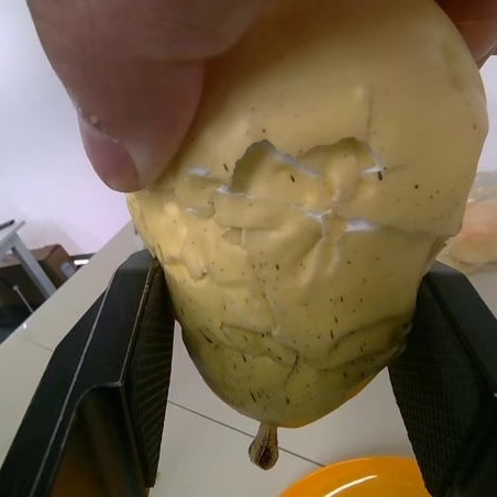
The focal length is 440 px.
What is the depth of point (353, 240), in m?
0.060
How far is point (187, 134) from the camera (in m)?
0.065
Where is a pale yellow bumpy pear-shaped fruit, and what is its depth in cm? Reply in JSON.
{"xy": [315, 244], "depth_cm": 6.0}
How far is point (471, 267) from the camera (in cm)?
40.4
